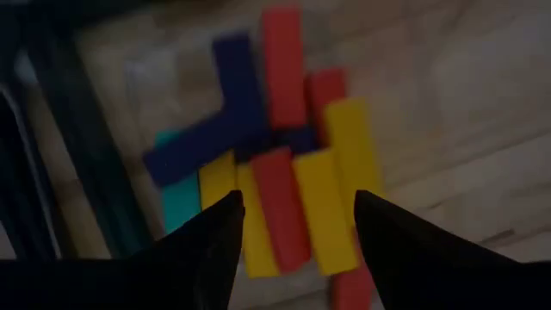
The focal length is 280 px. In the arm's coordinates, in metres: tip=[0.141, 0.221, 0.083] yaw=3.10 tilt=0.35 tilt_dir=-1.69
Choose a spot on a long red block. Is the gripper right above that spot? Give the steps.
Long red block: at (272, 166)
Spot straight below the gripper: (291, 189)
Error right in the picture ~ -0.012 m
Error up in the picture ~ 0.014 m
Picture right, in the arm's axes = (cos(yaw), sin(yaw)) = (cos(3.10), sin(3.10)) = (-0.999, 0.042)
Picture up, in the arm's axes = (-sin(yaw), cos(yaw)) = (-0.042, -0.999)
Move = error right * picture right + error up * picture up = -0.012 * (-0.999, 0.042) + 0.014 * (-0.042, -0.999) = (0.011, -0.014) m
New position = tip + move = (0.141, 0.221) + (0.011, -0.014) = (0.152, 0.207) m
Length of the move = sqrt(0.011**2 + (-0.014)**2) = 0.018 m
Lined up (within 0.02 m)? 0.018 < 0.02, so yes
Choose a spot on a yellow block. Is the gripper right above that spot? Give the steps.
Yellow block: at (330, 229)
Spot straight below the gripper: (291, 189)
Error right in the picture ~ 0.023 m
Error up in the picture ~ -0.025 m
Picture right, in the arm's axes = (cos(yaw), sin(yaw)) = (cos(3.10), sin(3.10)) = (-0.999, 0.042)
Picture up, in the arm's axes = (-sin(yaw), cos(yaw)) = (-0.042, -0.999)
Move = error right * picture right + error up * picture up = 0.023 * (-0.999, 0.042) + (-0.025) * (-0.042, -0.999) = (-0.022, 0.026) m
New position = tip + move = (0.141, 0.221) + (-0.022, 0.026) = (0.119, 0.247) m
Length of the move = sqrt((-0.022)**2 + 0.026**2) = 0.034 m
Lined up (within 0.02 m)? 0.034 >= 0.02, so no
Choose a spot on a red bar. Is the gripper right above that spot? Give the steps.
Red bar: at (281, 26)
Spot straight below the gripper: (291, 189)
Error right in the picture ~ -0.005 m
Error up in the picture ~ 0.103 m
Picture right, in the arm's axes = (cos(yaw), sin(yaw)) = (cos(3.10), sin(3.10)) = (-0.999, 0.042)
Picture up, in the arm's axes = (-sin(yaw), cos(yaw)) = (-0.042, -0.999)
Move = error right * picture right + error up * picture up = -0.005 * (-0.999, 0.042) + 0.103 * (-0.042, -0.999) = (0.001, -0.103) m
New position = tip + move = (0.141, 0.221) + (0.001, -0.103) = (0.142, 0.118) m
Length of the move = sqrt(0.001**2 + (-0.103)**2) = 0.103 m
Lined up (within 0.02 m)? 0.103 >= 0.02, so no
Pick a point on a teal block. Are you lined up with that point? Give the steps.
Teal block: at (181, 193)
Spot straight below the gripper: (291, 189)
Error right in the picture ~ -0.071 m
Error up in the picture ~ -0.004 m
Picture right, in the arm's axes = (cos(yaw), sin(yaw)) = (cos(3.10), sin(3.10)) = (-0.999, 0.042)
Picture up, in the arm's axes = (-sin(yaw), cos(yaw)) = (-0.042, -0.999)
Move = error right * picture right + error up * picture up = -0.071 * (-0.999, 0.042) + (-0.004) * (-0.042, -0.999) = (0.071, 0.001) m
New position = tip + move = (0.141, 0.221) + (0.071, 0.001) = (0.212, 0.222) m
Length of the move = sqrt(0.071**2 + 0.001**2) = 0.071 m
Lined up (within 0.02 m)? 0.071 >= 0.02, so no
